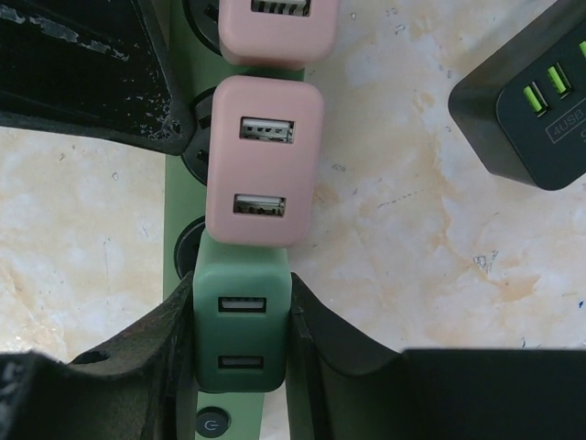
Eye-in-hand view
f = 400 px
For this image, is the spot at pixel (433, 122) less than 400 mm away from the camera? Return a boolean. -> true
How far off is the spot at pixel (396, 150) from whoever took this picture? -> 175 mm
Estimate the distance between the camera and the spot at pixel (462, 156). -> 180 mm
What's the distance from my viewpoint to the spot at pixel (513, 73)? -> 144 mm
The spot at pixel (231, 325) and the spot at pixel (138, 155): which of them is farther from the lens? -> the spot at pixel (138, 155)
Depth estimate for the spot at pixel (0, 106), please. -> 82 mm
